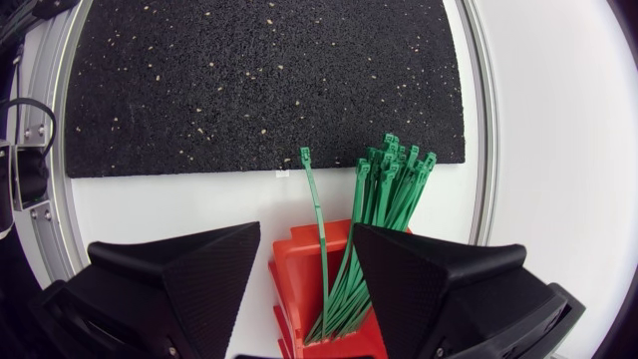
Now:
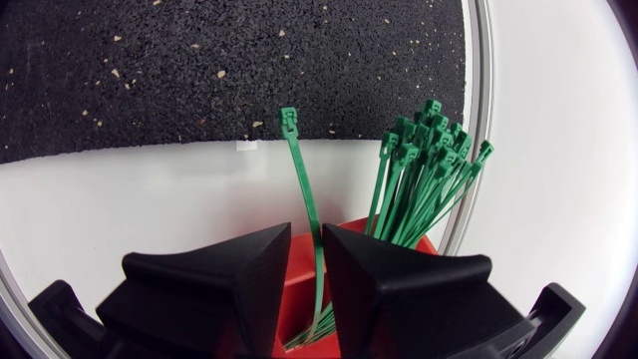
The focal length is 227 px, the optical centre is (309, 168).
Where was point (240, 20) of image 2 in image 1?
[271, 98]
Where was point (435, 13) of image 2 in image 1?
[421, 55]
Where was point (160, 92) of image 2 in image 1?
[229, 142]
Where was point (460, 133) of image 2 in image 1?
[411, 152]
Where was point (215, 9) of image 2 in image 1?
[255, 92]
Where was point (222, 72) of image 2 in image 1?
[264, 130]
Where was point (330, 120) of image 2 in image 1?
[335, 155]
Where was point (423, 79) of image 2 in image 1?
[413, 114]
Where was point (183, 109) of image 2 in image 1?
[243, 152]
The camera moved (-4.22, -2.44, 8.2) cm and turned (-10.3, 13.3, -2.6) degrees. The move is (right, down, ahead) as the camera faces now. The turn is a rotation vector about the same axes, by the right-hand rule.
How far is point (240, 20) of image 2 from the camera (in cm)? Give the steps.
Same point in image 1: (271, 98)
Lens distortion: too large to triangulate
Depth ≈ 11.0 cm
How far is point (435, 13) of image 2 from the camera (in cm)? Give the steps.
Same point in image 1: (421, 55)
Lens distortion: too large to triangulate
Depth ≈ 19.8 cm
